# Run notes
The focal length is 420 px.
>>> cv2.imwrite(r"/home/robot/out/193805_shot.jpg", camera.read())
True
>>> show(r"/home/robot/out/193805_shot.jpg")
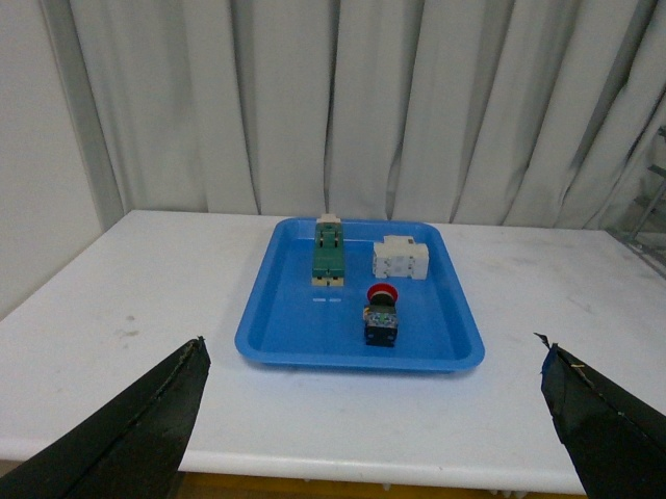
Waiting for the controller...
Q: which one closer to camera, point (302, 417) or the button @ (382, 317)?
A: Point (302, 417)
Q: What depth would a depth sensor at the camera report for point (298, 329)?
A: Approximately 493 mm
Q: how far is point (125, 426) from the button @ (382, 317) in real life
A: Approximately 408 mm
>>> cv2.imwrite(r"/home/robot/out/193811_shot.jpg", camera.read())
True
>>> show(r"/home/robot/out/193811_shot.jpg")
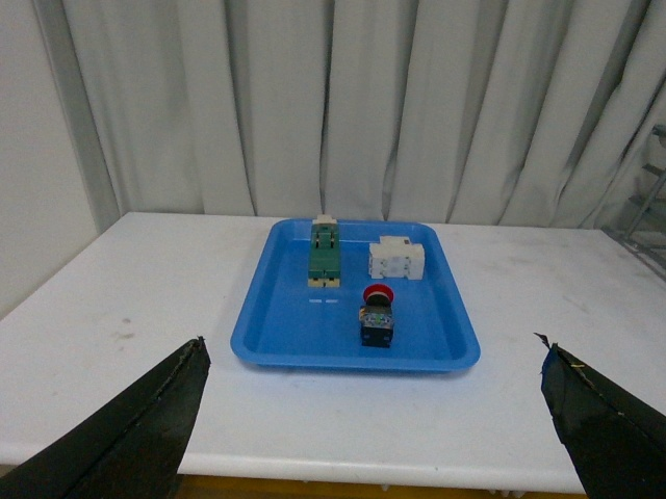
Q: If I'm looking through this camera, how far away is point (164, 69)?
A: Approximately 610 mm
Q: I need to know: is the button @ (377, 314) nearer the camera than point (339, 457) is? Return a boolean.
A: False
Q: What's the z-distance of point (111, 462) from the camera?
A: Approximately 65 mm
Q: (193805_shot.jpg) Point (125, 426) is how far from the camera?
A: Approximately 69 mm
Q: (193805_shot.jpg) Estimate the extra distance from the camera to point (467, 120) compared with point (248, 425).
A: Approximately 253 mm
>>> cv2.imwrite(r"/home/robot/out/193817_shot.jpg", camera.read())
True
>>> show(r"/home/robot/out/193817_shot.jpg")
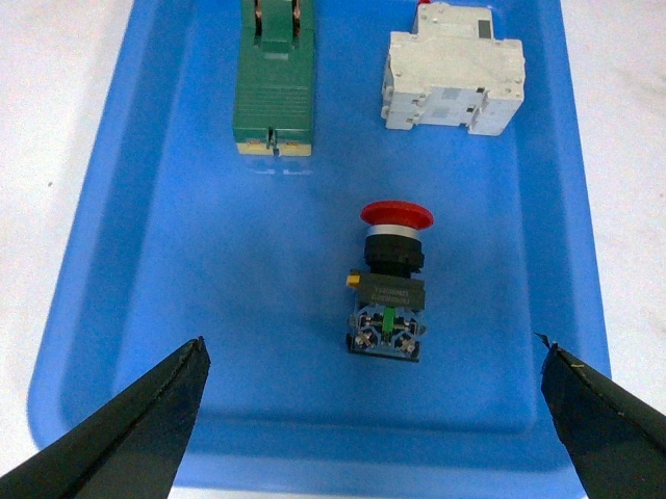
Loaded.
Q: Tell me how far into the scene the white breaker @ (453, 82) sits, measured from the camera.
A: Approximately 226 mm
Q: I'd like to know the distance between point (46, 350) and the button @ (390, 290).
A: Approximately 156 mm
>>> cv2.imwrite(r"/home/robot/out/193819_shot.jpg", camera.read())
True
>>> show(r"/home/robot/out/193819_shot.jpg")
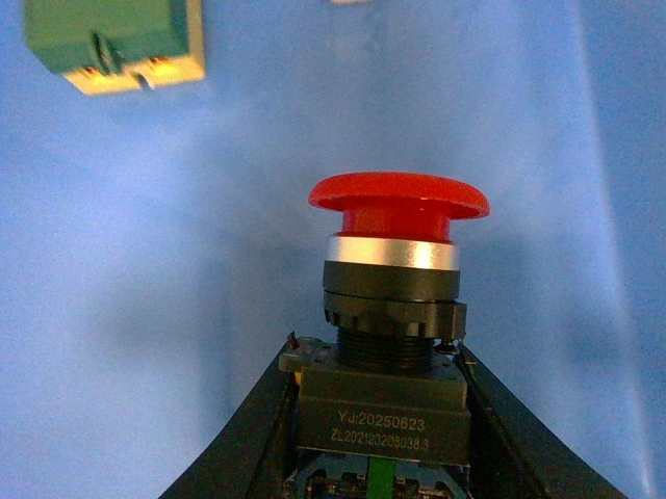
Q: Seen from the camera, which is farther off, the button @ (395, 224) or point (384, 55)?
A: Point (384, 55)
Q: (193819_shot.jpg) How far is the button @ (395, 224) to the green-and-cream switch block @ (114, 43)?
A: Approximately 97 mm
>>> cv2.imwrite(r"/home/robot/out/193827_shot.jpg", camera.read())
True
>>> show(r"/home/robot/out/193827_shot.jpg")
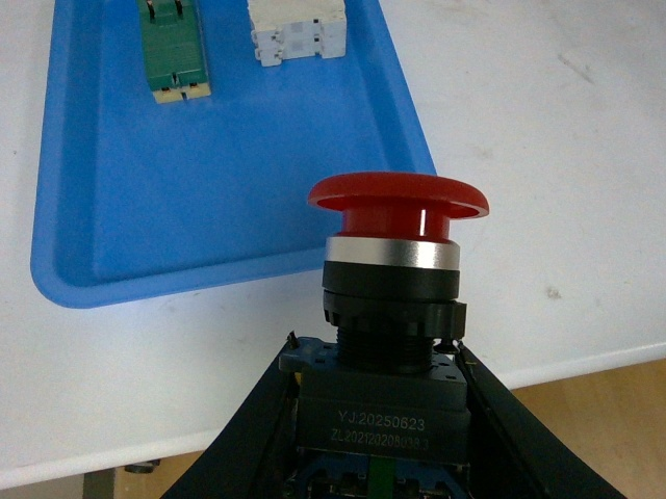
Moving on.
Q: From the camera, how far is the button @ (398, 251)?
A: Approximately 78 mm
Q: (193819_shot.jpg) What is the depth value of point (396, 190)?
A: Approximately 75 mm
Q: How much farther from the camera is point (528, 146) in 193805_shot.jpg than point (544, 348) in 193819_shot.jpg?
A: 536 mm
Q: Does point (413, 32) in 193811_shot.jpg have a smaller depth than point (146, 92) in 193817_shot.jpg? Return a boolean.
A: False
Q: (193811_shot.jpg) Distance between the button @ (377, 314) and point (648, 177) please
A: Approximately 536 mm
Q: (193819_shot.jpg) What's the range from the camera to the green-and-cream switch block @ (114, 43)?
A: Approximately 115 mm
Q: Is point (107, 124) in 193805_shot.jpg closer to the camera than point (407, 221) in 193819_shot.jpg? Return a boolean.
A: False
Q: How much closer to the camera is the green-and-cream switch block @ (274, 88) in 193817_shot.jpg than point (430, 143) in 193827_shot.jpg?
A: 96 mm
